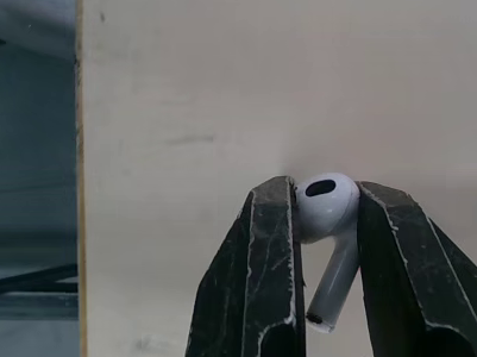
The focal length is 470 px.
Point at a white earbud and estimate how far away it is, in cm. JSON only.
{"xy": [327, 217], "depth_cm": 9.5}
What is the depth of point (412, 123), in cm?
9.7
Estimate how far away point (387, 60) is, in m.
0.099
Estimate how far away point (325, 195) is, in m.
0.096
